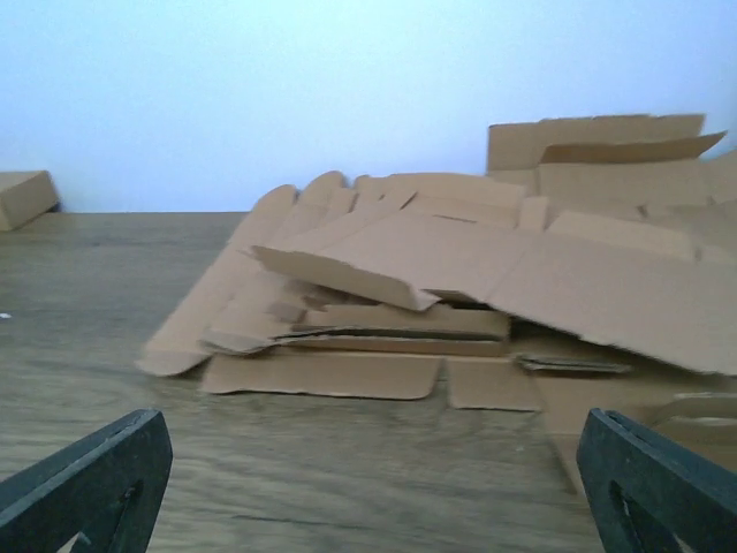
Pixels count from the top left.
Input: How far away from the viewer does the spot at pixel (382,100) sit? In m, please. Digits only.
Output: 0.539
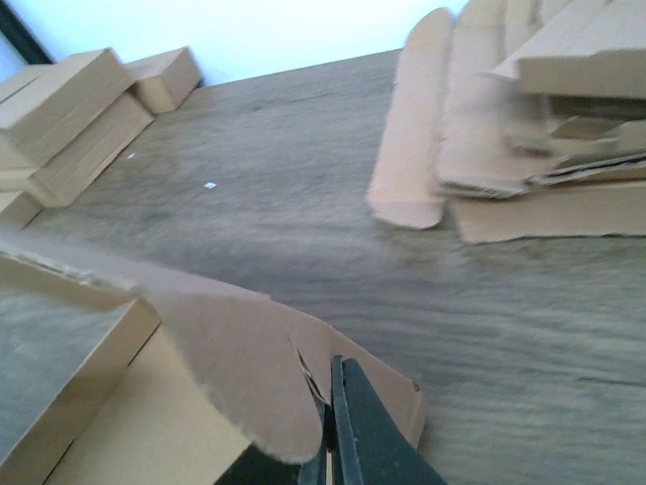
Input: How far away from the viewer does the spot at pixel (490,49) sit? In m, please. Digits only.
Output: 0.389
